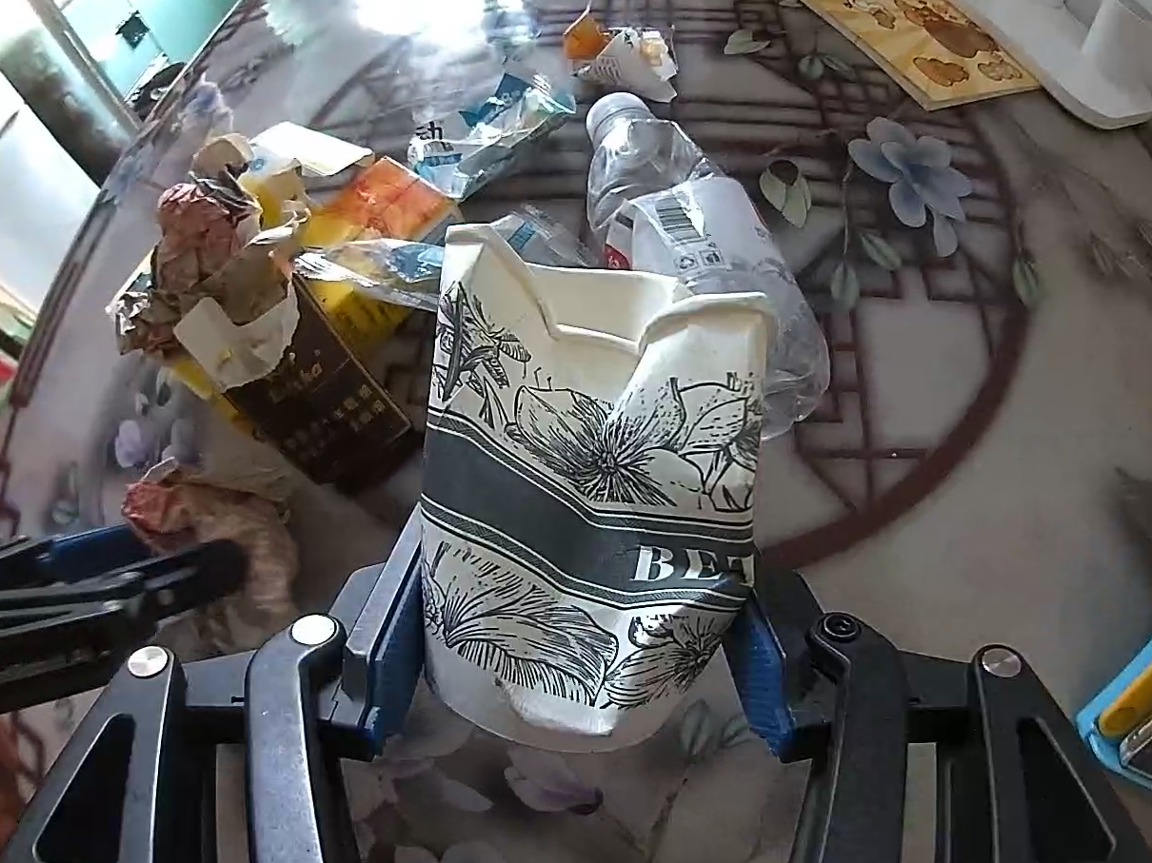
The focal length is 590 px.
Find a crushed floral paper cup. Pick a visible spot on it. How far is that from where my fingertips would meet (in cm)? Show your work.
Where the fingertips would meet: pixel (576, 519), depth ≈ 12.9 cm
Crushed floral paper cup: pixel (597, 487), depth ≈ 8.7 cm
Ahead = object depth - fingertip depth = 8.7 - 12.9 = -4.2 cm
Right of the fingertips ≈ 0.3 cm
Down from the fingertips ≈ -1.7 cm
Total distance = √(ahead² + right² + down²) = √((-4.2)² + 0.3² + (-1.7)²) = 4.5 cm
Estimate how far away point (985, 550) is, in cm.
17.7
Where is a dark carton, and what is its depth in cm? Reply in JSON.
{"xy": [316, 392], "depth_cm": 19.6}
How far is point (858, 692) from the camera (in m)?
0.062
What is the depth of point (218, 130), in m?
0.369
